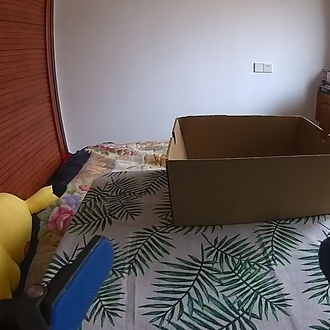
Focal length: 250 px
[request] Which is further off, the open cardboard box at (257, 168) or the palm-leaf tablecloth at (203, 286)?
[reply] the open cardboard box
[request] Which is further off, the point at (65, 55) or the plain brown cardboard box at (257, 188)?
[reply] the point at (65, 55)
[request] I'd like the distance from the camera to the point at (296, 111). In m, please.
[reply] 2.092 meters
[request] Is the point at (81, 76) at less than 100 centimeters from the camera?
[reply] no
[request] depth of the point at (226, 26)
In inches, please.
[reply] 72.2 inches
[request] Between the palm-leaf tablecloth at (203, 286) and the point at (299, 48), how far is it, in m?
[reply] 2.293 meters
